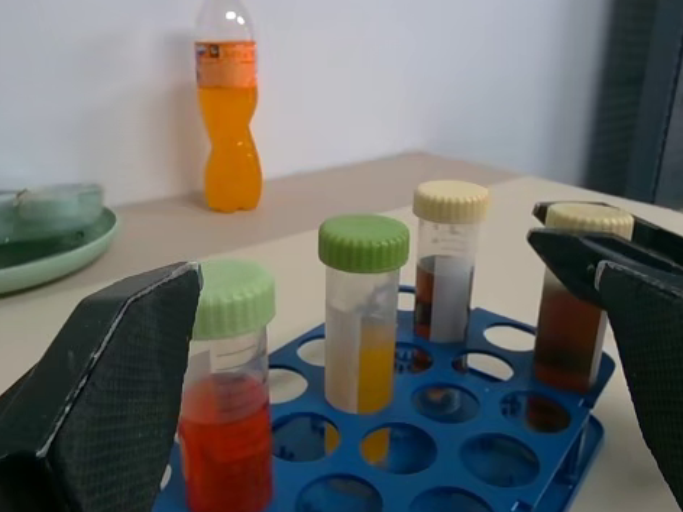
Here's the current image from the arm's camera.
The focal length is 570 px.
depth to point (262,54) (meters):
0.675
depth to point (251,502) (meters):
0.174
depth to point (575,213) (meters):
0.224
depth to point (18,305) (meters):
0.410
